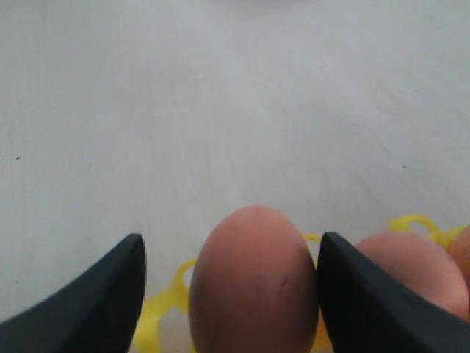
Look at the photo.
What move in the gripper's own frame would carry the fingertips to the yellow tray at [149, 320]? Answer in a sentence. You'd move 3.2 centimeters left, 3.5 centimeters down and 1.0 centimeters forward.
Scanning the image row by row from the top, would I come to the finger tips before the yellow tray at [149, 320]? Yes.
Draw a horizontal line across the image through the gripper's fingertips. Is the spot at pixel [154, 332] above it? No.
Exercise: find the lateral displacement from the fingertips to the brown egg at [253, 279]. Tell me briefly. From here, 0.6 centimeters right.
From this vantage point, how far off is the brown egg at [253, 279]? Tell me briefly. Close to 9.9 centimeters.
